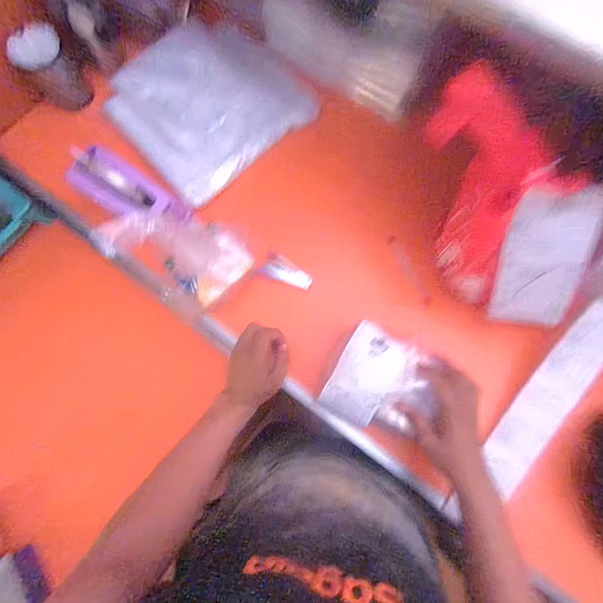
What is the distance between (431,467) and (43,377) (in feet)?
3.803

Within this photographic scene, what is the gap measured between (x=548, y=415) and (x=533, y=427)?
0.028m

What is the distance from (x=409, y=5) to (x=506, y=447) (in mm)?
705

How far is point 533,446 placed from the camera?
469 millimetres

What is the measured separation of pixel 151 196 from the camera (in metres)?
0.517

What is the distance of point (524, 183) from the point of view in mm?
331

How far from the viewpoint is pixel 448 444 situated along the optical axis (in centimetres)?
40.9

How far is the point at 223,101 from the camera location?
60.4 centimetres

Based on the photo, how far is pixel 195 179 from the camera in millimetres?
572

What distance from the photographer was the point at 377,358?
44.5 cm

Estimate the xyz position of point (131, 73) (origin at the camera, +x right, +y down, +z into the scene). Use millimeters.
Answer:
(-325, -434, 607)

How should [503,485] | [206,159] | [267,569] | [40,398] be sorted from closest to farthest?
[267,569]
[503,485]
[206,159]
[40,398]

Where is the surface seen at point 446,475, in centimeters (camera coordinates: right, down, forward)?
(18.4, 22.0, 40.4)

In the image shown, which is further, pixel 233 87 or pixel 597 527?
pixel 233 87

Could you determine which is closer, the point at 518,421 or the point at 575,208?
the point at 575,208

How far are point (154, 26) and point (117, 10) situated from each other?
6.2cm

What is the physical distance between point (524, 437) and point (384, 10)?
0.704 meters

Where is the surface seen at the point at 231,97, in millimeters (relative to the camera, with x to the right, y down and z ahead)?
(-135, -391, 610)

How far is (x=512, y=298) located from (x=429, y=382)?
0.155 meters

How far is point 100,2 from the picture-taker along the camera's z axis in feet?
1.839

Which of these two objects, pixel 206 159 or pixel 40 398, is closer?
pixel 206 159

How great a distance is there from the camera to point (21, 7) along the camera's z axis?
506mm

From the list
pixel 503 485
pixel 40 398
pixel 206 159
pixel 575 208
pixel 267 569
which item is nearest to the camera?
pixel 267 569
